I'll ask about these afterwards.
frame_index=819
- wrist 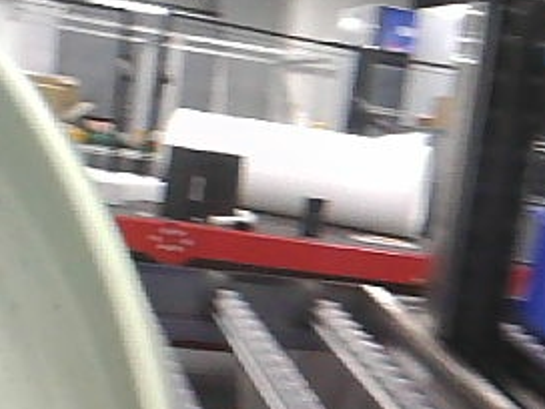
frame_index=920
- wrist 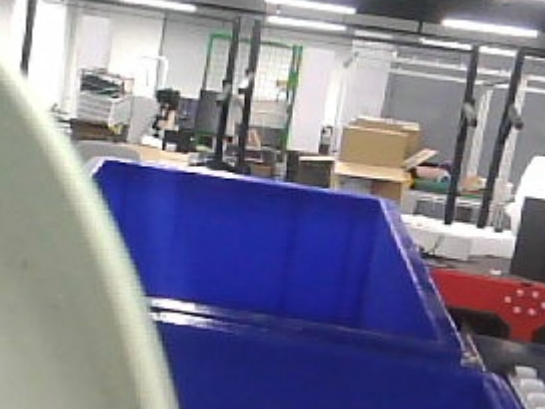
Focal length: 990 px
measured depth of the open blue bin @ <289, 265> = 126.1 cm
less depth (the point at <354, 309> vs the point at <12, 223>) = the point at <12, 223>
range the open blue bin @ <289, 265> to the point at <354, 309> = 10.2 cm
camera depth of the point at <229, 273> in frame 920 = 126.3 cm
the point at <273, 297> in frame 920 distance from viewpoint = 126.7 cm
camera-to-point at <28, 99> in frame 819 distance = 11.8 cm
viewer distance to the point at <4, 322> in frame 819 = 14.0 cm
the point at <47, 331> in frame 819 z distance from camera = 13.4 cm
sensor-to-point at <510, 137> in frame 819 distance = 112.2 cm
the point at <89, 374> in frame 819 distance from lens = 12.7 cm
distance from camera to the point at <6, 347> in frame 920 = 15.5 cm
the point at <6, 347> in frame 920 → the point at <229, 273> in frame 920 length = 111.0 cm
